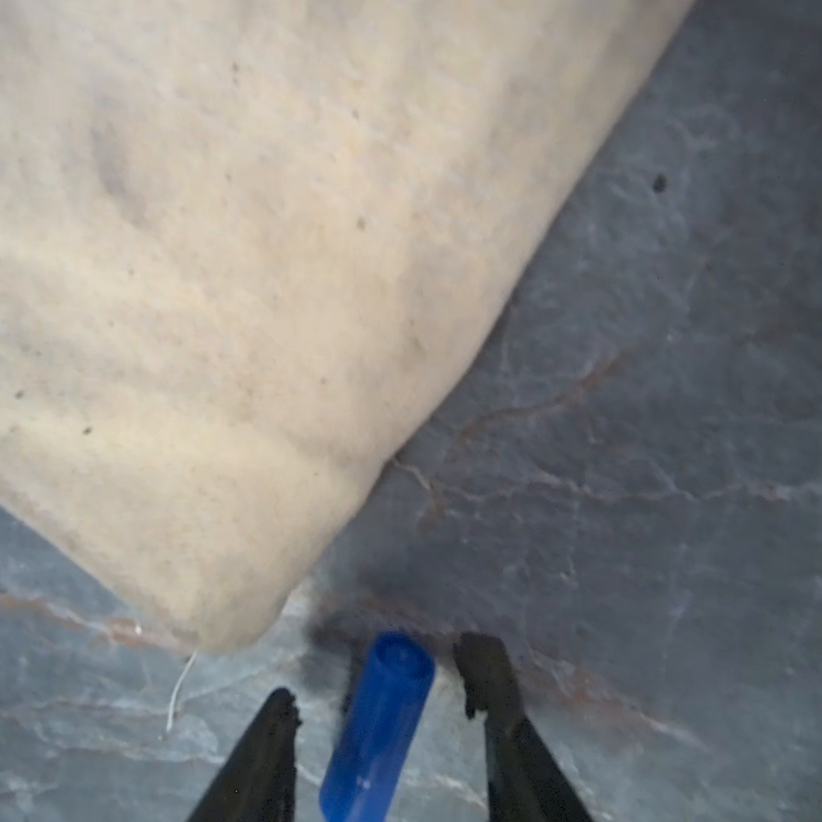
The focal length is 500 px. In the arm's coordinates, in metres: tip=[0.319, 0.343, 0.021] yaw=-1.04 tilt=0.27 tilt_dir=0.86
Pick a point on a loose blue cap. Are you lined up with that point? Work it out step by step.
Loose blue cap: at (373, 736)
Spot straight below the gripper: (383, 716)
Offset right in the image ≈ -0.001 m
Offset up in the image ≈ -0.002 m
Image right, in the arm's axes = (cos(yaw), sin(yaw)) = (cos(-1.04), sin(-1.04)) = (0.506, -0.862)
Image up, in the arm's axes = (-sin(yaw), cos(yaw)) = (0.862, 0.506)
Move = offset right * image right + offset up * image up = -0.001 * (0.506, -0.862) + (-0.002) * (0.862, 0.506) = (-0.002, 0.000) m
Target = tip + move = (0.319, 0.343) + (-0.002, 0.000) = (0.317, 0.343) m
Distance to move = sqrt((-0.002)^2 + 0.000^2) = 0.002 m
Lined up (within 0.02 m)? 0.002 < 0.02, so yes
